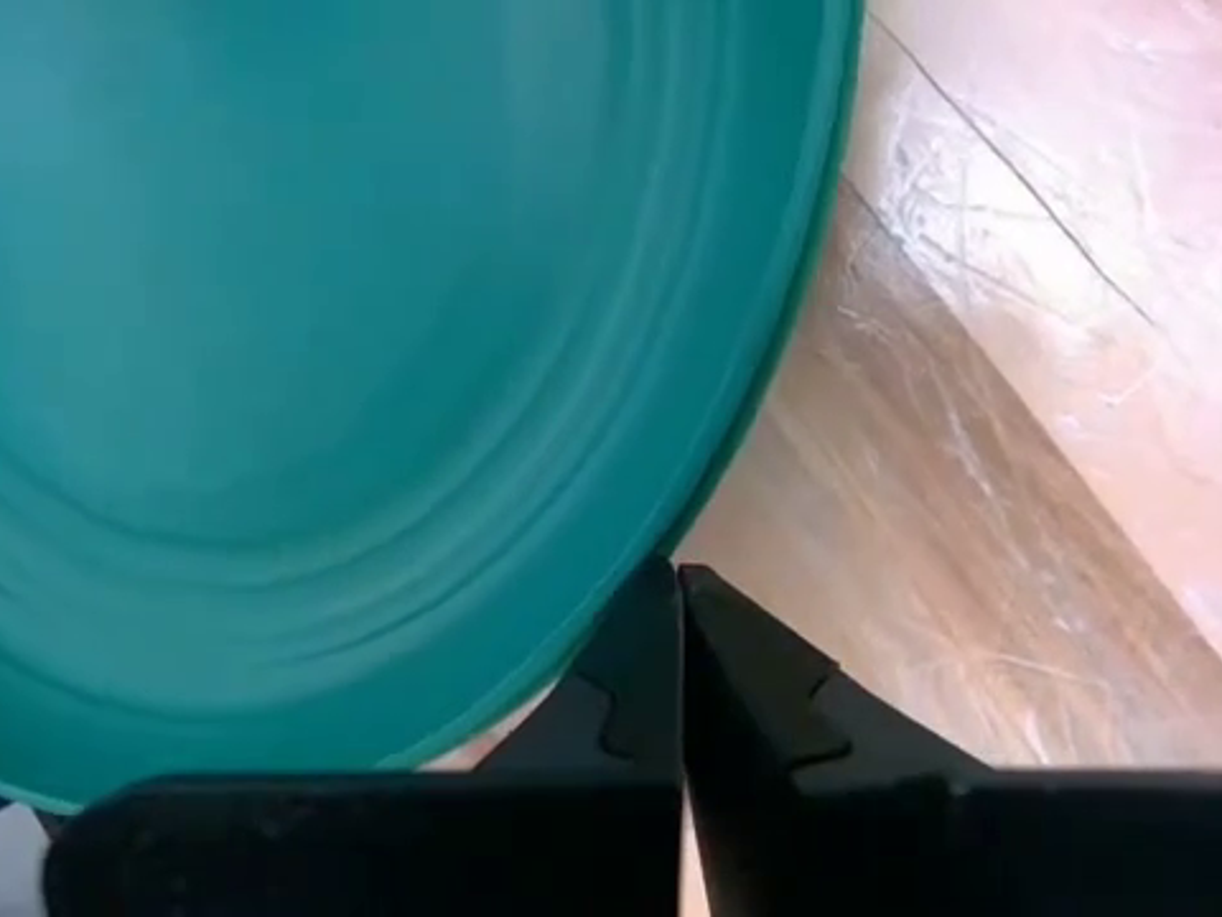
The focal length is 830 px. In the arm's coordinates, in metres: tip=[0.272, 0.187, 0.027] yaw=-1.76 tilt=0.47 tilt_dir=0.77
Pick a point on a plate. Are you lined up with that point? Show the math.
Plate: at (291, 291)
Going straight down, the gripper lands at: (734, 559)
Gap right in the picture ≈ -0.078 m
Gap up in the picture ≈ 0.045 m
Picture right, in the arm's axes = (cos(yaw), sin(yaw)) = (cos(-1.76), sin(-1.76)) = (-0.188, -0.982)
Picture up, in the arm's axes = (-sin(yaw), cos(yaw)) = (0.982, -0.188)
Move = gap right · picture right + gap up · picture up = -0.078 · (-0.188, -0.982) + 0.045 · (0.982, -0.188) = (0.059, 0.068) m
Goal = tip + move = (0.272, 0.187) + (0.059, 0.068) = (0.331, 0.255) m
Distance to move = √(0.059² + 0.068²) = 0.090 m
Lined up (within 0.02 m)? 0.090 ≥ 0.02, so no
